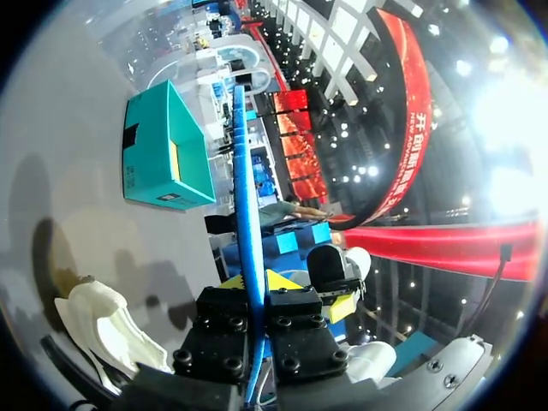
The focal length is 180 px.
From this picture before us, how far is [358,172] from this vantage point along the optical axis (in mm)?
5606

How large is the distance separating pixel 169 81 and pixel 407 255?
5306 millimetres

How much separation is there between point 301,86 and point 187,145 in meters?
8.18

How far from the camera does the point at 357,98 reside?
4604 millimetres

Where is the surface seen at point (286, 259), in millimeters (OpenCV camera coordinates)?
(245, 686, 2188)

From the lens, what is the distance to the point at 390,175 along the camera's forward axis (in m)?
4.13

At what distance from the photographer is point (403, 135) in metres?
3.40

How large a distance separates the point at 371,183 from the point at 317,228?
4.07 meters

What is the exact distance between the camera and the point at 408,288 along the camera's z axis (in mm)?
3946

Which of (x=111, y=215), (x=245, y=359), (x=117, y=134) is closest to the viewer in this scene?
(x=245, y=359)

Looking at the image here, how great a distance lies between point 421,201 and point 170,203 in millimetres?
5551

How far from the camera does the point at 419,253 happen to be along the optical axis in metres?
3.16

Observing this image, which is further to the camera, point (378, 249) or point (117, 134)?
point (378, 249)

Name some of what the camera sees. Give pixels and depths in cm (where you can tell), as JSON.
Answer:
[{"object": "shoe", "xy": [104, 329]}, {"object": "insole", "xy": [244, 197], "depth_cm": 7.0}]

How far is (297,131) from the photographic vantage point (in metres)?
6.99

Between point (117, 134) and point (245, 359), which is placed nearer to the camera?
point (245, 359)

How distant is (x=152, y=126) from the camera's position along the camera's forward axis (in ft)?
1.09

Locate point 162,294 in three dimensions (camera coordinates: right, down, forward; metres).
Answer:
(-0.267, 0.230, 0.366)
